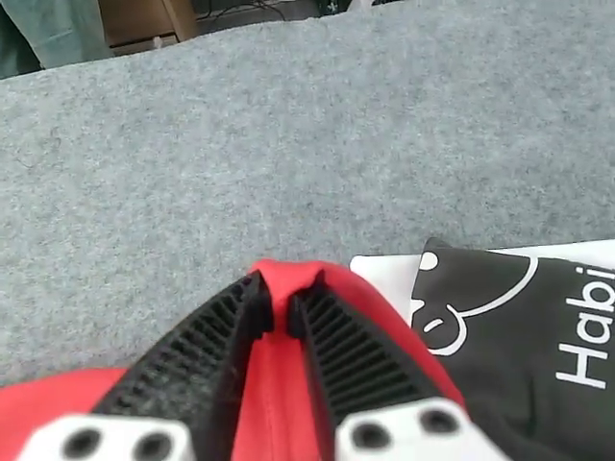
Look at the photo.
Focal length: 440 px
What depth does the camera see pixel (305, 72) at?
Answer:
12.4 in
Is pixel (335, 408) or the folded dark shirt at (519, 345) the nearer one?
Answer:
Pixel (335, 408)
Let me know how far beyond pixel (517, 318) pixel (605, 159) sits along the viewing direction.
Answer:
2.3 in
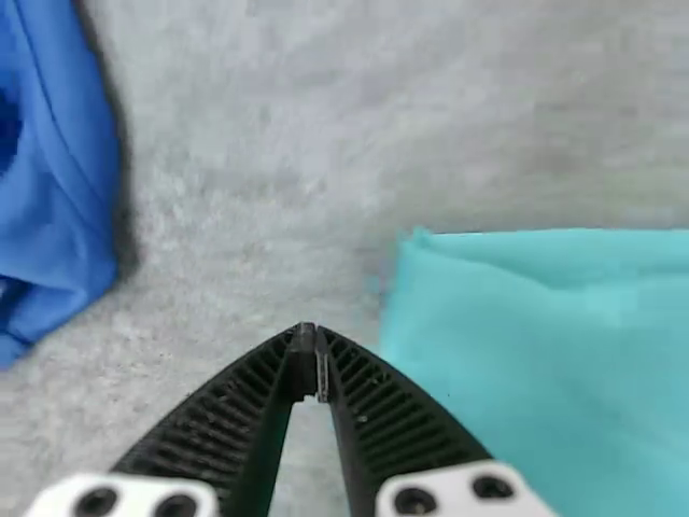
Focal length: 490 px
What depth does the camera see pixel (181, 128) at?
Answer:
6.1 in
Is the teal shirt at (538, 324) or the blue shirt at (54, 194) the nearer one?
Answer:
The blue shirt
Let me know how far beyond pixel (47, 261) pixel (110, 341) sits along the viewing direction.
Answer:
1.0 in
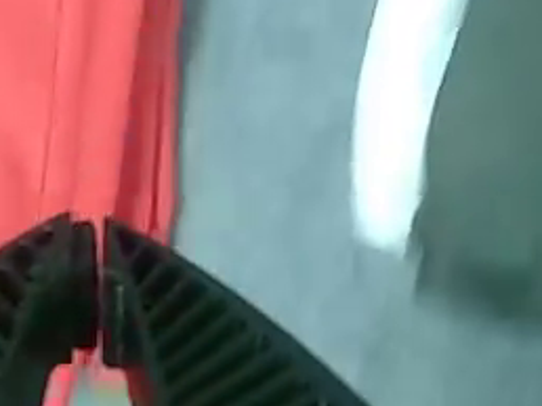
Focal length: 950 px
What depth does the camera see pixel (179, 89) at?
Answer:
8.6 in
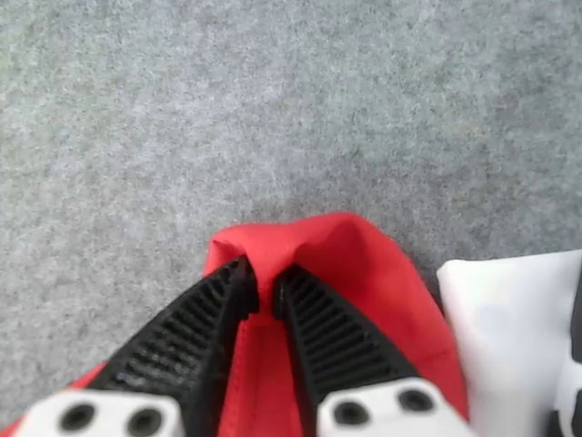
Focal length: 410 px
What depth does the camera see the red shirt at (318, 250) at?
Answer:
5.0 in
